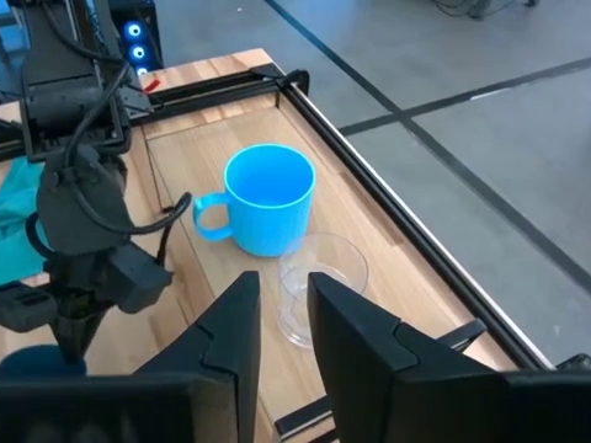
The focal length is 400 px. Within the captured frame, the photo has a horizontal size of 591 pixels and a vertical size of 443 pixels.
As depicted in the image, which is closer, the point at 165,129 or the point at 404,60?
the point at 165,129

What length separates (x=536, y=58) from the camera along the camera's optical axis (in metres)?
2.85

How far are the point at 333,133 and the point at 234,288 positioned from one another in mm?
722

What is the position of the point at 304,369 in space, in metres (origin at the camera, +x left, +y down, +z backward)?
(-0.007, 0.131, -0.357)

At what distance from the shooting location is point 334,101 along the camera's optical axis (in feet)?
7.87

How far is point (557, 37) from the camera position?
3.05 metres

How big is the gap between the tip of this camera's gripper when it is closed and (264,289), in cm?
29.8

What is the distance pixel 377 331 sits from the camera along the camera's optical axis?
2.96 inches

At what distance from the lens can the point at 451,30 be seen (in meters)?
3.08

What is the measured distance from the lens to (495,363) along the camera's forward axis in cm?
53.2

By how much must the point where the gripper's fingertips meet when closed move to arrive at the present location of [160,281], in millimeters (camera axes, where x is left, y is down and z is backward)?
(122, 36, -246)

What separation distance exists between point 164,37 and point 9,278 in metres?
2.69

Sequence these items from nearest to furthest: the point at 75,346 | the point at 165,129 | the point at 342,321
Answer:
the point at 342,321
the point at 75,346
the point at 165,129

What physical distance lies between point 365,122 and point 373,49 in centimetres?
86.1

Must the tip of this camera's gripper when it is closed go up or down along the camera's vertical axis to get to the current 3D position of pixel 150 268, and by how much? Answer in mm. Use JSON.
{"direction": "down", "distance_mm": 26}

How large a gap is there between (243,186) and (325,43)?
2756 millimetres

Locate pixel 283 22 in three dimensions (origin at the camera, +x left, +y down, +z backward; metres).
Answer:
(0.093, -1.508, -3.039)

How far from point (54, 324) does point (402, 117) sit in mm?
2259

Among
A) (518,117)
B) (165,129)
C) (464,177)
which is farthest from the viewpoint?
(518,117)

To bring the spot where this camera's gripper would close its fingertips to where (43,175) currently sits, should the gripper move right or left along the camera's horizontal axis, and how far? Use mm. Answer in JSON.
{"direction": "left", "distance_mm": 173}

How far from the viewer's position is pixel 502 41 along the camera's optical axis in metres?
2.99

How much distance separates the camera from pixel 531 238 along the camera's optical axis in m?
1.81

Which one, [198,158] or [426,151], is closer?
[198,158]

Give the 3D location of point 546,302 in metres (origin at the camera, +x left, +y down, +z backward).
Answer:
(-0.938, 0.304, -1.605)

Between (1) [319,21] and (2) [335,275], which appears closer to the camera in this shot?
(2) [335,275]

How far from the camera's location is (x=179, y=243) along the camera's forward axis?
61.1 centimetres

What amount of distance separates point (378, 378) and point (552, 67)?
3.35 m
